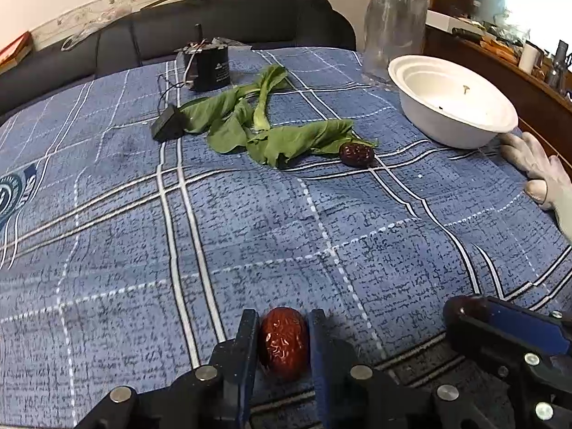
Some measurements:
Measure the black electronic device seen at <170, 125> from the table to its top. It's 2cm tall.
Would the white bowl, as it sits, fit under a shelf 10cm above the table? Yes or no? Yes
